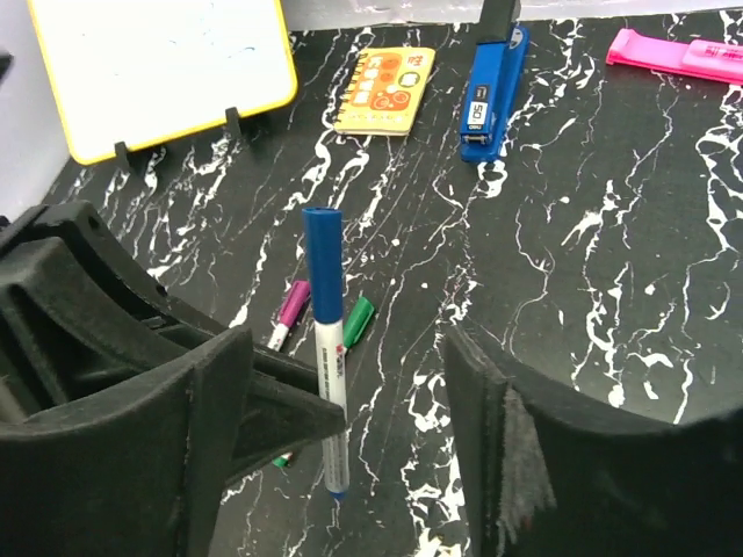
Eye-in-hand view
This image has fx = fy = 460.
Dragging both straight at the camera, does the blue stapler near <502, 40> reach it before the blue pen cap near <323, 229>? No
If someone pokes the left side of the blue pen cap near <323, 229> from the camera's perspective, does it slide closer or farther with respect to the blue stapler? Closer
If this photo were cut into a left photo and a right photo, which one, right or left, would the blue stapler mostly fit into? Right
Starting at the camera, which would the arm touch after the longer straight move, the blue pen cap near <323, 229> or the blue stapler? The blue stapler
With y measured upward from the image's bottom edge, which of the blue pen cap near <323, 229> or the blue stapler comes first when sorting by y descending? The blue stapler
